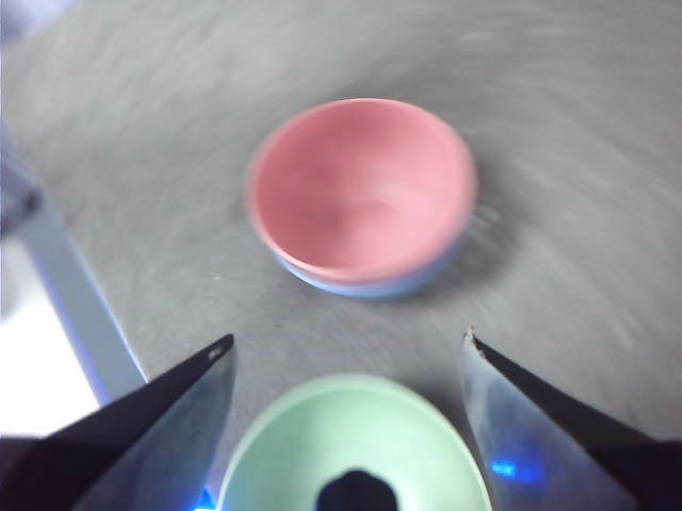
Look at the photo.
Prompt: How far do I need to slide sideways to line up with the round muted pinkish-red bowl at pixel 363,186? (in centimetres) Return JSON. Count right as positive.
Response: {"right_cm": 1.3}

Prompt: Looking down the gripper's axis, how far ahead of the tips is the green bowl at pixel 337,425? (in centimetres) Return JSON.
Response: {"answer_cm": 14.1}

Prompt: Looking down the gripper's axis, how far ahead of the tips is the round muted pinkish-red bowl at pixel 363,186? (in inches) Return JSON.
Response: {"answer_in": 10.8}

